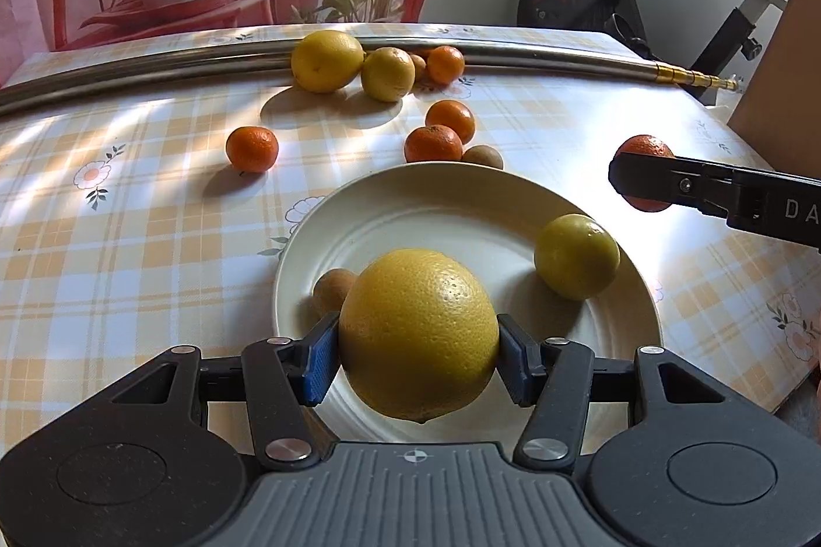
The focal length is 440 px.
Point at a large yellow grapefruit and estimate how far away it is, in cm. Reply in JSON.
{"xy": [419, 340], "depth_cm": 11.2}
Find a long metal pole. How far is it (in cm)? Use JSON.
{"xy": [133, 77], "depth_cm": 31.3}
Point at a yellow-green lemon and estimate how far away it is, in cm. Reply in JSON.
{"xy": [578, 256], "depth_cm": 20.8}
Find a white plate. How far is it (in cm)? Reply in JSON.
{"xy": [425, 203], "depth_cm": 25.6}
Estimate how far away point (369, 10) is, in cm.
92.2
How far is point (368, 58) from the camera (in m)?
0.337
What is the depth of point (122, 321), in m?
0.179
